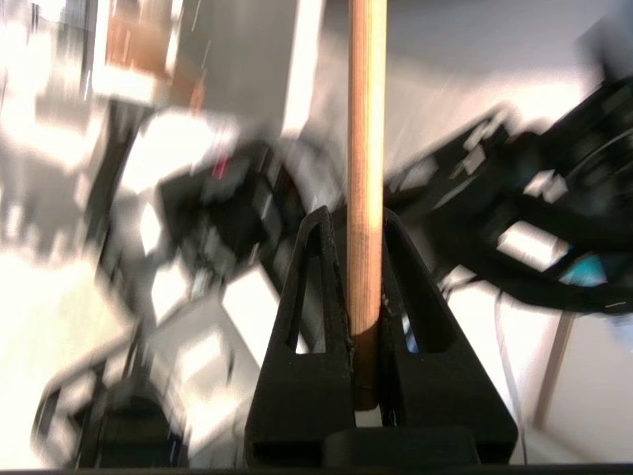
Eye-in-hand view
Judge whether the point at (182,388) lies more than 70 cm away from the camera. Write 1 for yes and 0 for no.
0
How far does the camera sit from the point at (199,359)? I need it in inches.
20.0 in
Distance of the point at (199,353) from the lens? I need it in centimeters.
50.6 cm
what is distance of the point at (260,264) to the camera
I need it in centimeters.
53.5 cm
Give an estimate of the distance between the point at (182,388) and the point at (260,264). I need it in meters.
0.173 m
